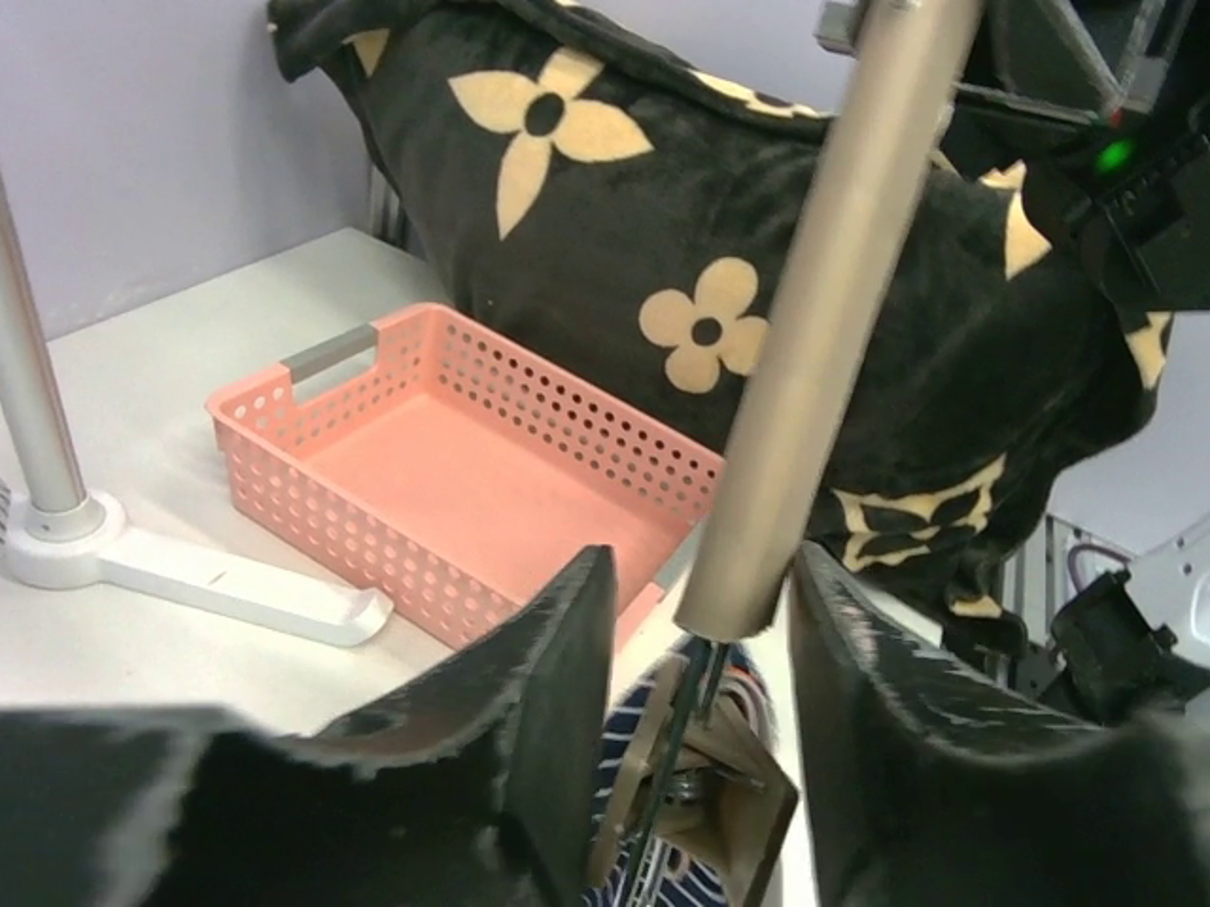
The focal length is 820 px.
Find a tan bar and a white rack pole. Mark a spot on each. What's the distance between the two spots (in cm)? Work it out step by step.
Tan bar: pixel (917, 36), depth ≈ 13.0 cm
White rack pole: pixel (44, 435), depth ≈ 41.2 cm
Offset across the image ≈ 37.7 cm
Depth offset = 41.2 - 13.0 = 28.2 cm
Straight-line distance = √(offset across the image² + depth offset²) = √(37.7² + 28.2²) = 47.1 cm
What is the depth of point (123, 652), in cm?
43.8
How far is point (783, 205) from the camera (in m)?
0.559
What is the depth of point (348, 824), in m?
0.049
